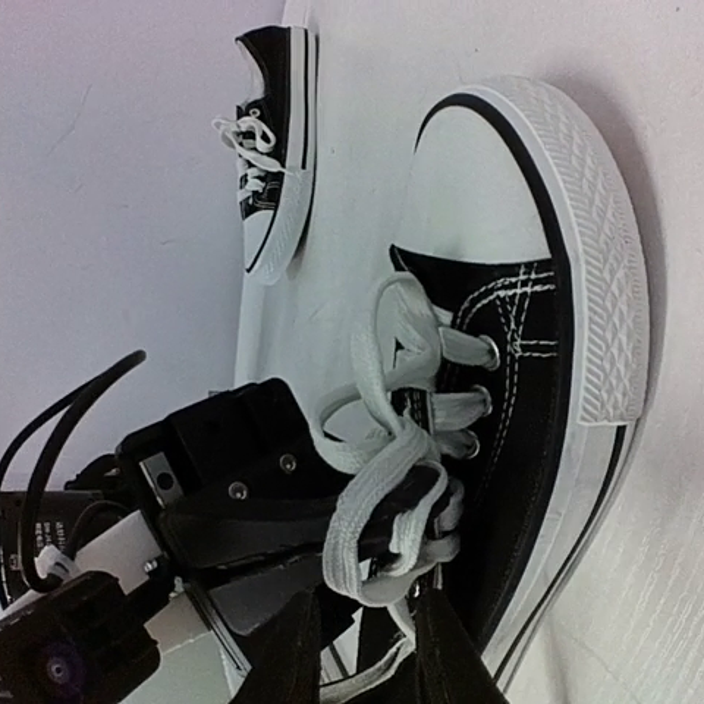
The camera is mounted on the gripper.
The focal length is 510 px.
Input: What depth would a depth sensor at the camera report for the shoe at pixel (x=270, y=135) in cm? Just the number.
Output: 38.9
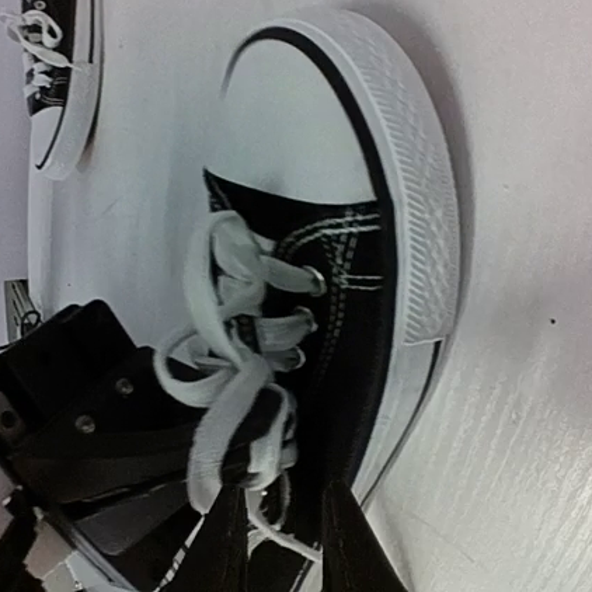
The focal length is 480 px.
Input: What depth would a depth sensor at the camera report for the shoe at pixel (x=58, y=30) in cm? Just the number.
Output: 33.2
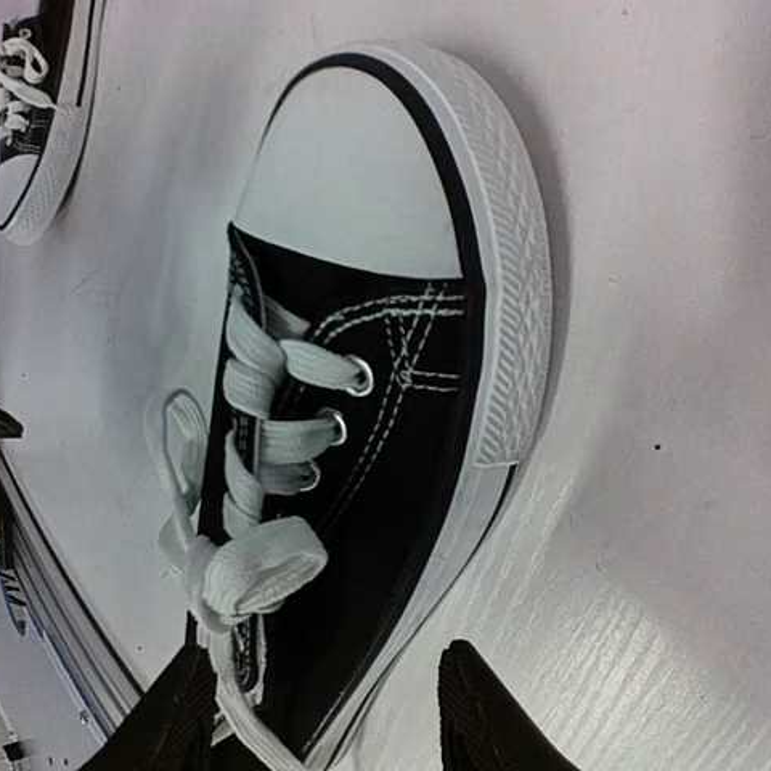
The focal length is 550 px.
Input: What depth would a depth sensor at the camera report for the shoe at pixel (x=40, y=65) in cm? Just the number.
Output: 28.9
